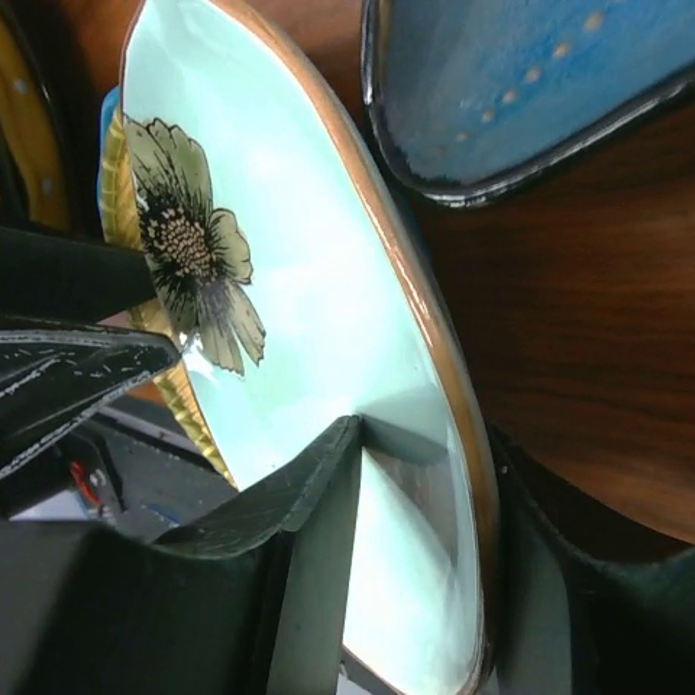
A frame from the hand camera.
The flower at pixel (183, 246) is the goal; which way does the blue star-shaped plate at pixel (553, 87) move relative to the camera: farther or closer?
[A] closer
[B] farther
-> B
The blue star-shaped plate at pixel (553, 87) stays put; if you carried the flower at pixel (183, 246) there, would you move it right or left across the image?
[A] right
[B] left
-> A
